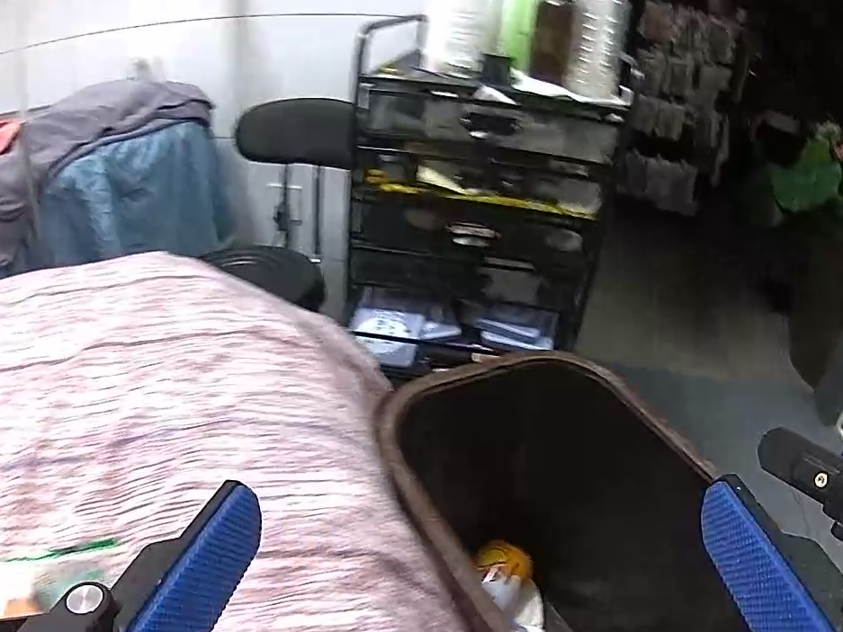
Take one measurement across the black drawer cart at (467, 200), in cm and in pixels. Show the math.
Physical span ≈ 35.1 cm
Edge pixels: (350, 196), (611, 205)
Apparent span = sqrt((611 - 350)^2 + (205 - 196)^2) = 261 px
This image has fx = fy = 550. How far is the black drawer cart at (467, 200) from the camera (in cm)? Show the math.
Distance = focal length * physical span / apparent span = 550 * 35.1 / 261 = 74.0 cm
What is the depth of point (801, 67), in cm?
238.6
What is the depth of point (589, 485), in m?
0.486
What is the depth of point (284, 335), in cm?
35.3
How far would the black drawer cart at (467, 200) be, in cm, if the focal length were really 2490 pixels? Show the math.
Distance = focal length * physical span / apparent span = 2490 * 35.1 / 261 = 334.9 cm
